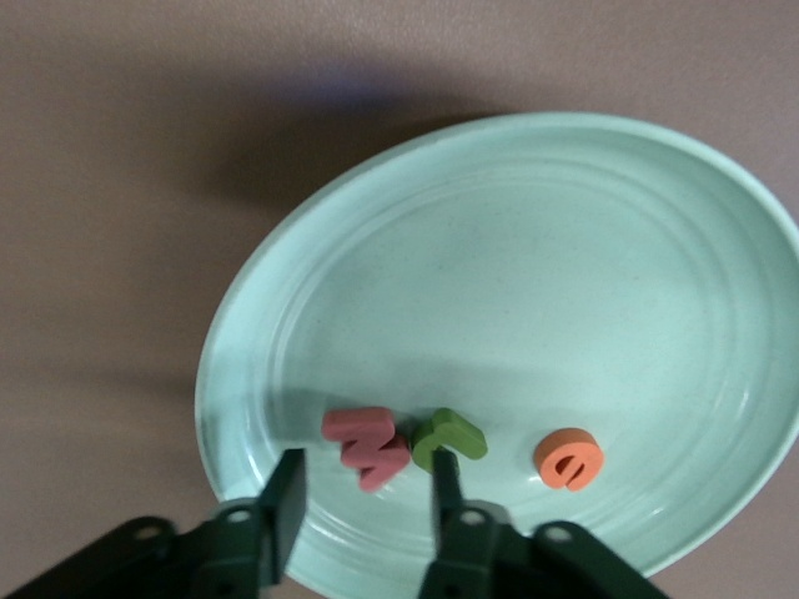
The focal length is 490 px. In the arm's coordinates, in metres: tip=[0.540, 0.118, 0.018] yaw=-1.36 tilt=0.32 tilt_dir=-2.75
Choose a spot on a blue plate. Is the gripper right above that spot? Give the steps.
Blue plate: at (537, 275)
Spot straight below the gripper: (370, 452)
Error right in the picture ≈ 0.057 m
Error up in the picture ≈ 0.065 m
Picture right, in the arm's axes = (cos(yaw), sin(yaw)) = (cos(-1.36), sin(-1.36)) = (0.209, -0.978)
Picture up, in the arm's axes = (-sin(yaw), cos(yaw)) = (0.978, 0.209)
Move = error right × picture right + error up × picture up = 0.057 × (0.209, -0.978) + 0.065 × (0.978, 0.209) = (0.075, -0.042) m
Goal = tip + move = (0.540, 0.118) + (0.075, -0.042) = (0.615, 0.076) m
Distance to move = √(0.075² + (-0.042)²) = 0.086 m
Lined up (within 0.02 m)? 0.086 ≥ 0.02, so no
